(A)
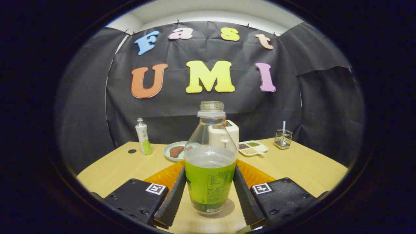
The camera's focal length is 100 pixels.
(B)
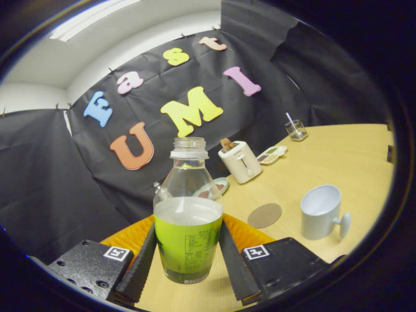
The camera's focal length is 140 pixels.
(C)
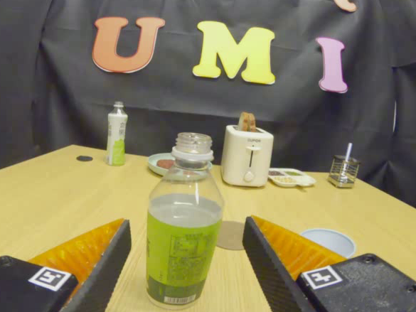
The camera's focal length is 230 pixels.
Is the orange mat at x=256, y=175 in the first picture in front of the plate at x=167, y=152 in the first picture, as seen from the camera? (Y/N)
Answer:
Y
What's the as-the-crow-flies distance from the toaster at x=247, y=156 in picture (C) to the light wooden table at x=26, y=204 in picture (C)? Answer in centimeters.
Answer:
53.9 cm
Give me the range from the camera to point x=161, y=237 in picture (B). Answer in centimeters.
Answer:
9.4 cm
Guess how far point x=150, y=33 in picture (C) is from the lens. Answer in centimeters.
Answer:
82.1 cm
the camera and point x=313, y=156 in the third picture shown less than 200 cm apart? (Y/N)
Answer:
Y
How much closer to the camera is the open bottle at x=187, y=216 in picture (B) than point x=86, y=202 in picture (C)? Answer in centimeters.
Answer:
30.5 cm
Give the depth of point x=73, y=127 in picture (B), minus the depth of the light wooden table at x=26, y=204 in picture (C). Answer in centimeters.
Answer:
43.7 cm
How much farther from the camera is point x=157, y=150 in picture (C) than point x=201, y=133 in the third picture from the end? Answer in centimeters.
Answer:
80.9 cm
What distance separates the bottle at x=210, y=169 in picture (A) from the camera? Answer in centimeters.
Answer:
9.3 cm
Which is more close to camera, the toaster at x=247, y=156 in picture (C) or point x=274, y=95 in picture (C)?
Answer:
the toaster at x=247, y=156 in picture (C)
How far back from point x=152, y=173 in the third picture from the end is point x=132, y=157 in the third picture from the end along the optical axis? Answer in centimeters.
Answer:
9.0 cm
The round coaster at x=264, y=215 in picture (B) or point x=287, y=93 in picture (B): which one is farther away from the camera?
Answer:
point x=287, y=93 in picture (B)
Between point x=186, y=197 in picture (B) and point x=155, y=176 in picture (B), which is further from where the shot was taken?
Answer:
point x=155, y=176 in picture (B)
